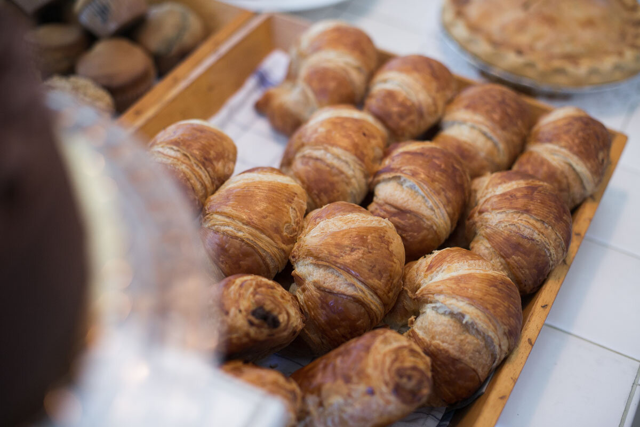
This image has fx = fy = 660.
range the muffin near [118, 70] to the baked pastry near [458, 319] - 44.5 cm
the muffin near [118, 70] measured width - 7.5 cm
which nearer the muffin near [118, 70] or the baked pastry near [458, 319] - the baked pastry
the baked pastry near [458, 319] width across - 8.6 cm
